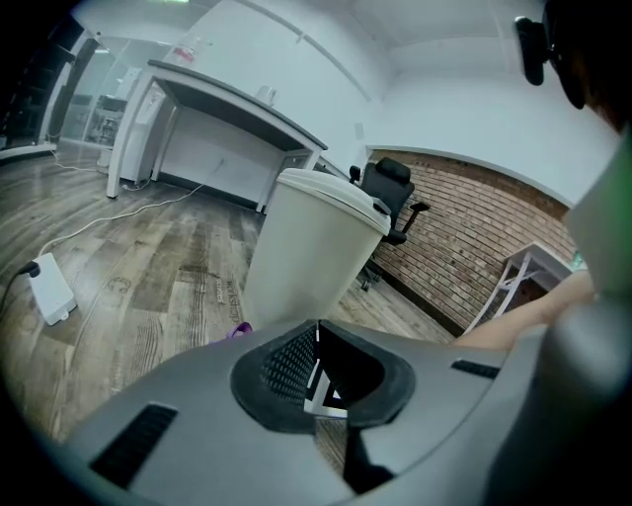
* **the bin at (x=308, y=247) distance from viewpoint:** 0.24 metres
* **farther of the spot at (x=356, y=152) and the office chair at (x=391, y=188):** The spot at (x=356, y=152)
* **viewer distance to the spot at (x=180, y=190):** 1.01 metres
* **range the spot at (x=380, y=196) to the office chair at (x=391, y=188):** 0.14 metres
